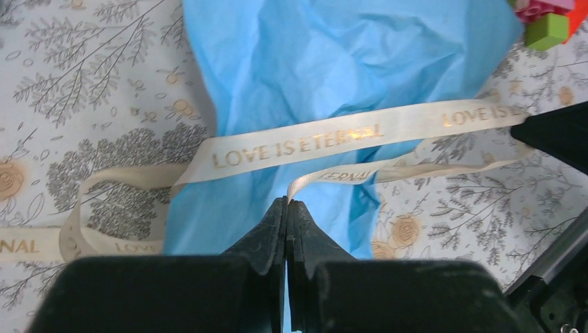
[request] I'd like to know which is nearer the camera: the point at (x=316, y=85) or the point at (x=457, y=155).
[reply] point at (x=316, y=85)
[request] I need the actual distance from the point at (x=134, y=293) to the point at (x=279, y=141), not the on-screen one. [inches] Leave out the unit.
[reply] 6.1
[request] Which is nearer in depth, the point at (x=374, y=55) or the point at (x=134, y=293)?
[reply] point at (x=134, y=293)
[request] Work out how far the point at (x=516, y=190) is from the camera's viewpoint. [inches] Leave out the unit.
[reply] 12.1
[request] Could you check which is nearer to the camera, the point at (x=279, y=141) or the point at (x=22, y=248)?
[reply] point at (x=279, y=141)
